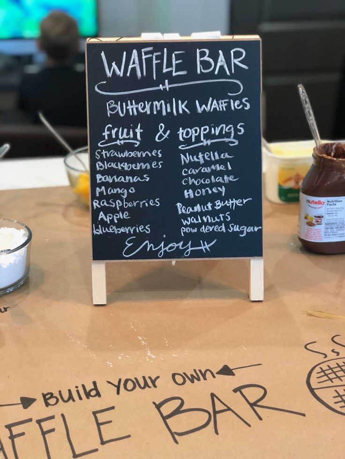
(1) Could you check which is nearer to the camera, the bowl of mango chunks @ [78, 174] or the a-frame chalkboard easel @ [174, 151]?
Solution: a-frame chalkboard easel
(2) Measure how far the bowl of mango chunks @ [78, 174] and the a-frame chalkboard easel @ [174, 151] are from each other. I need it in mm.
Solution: 236
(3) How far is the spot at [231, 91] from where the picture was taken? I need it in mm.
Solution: 947
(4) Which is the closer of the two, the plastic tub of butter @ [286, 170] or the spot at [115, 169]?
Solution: spot at [115, 169]
